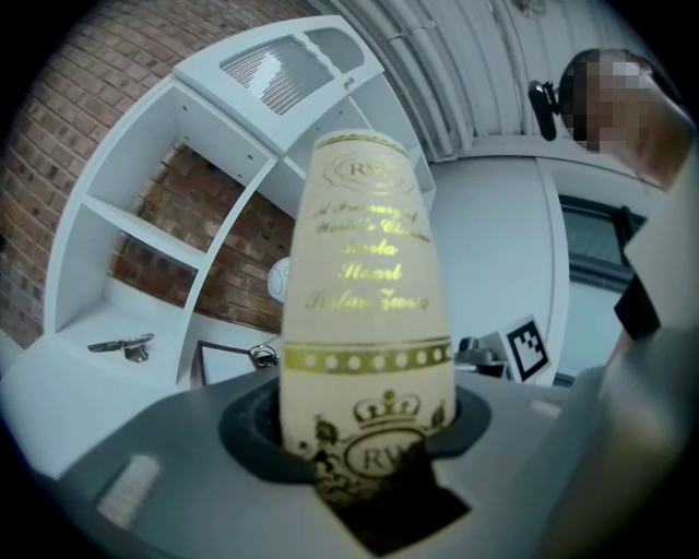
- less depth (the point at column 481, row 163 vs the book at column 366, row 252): The book at column 366, row 252.
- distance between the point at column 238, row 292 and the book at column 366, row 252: 62 centimeters.
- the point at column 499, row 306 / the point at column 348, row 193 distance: 104 centimeters.
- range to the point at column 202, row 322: 38 centimeters.
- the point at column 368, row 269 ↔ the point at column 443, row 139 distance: 161 centimeters.
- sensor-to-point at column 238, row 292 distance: 52 centimeters.
